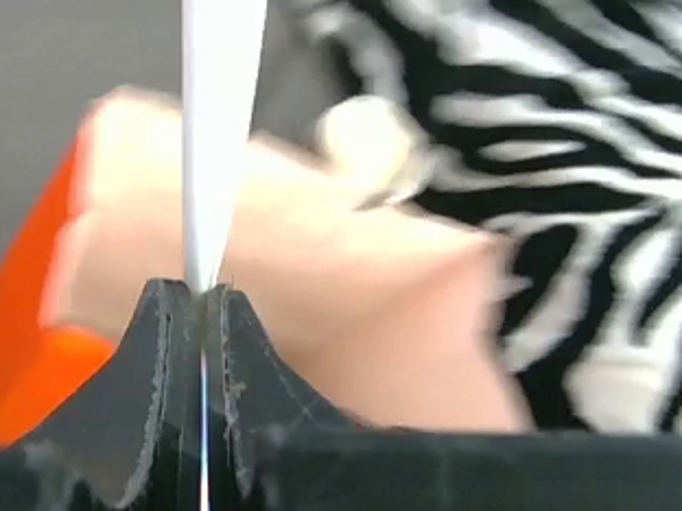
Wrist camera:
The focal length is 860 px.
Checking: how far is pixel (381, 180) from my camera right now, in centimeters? 65.3
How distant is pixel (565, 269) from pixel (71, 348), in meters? 0.499
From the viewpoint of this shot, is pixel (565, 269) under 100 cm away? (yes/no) Yes.
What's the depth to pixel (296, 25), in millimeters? 839
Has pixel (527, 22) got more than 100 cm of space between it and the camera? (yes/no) No.
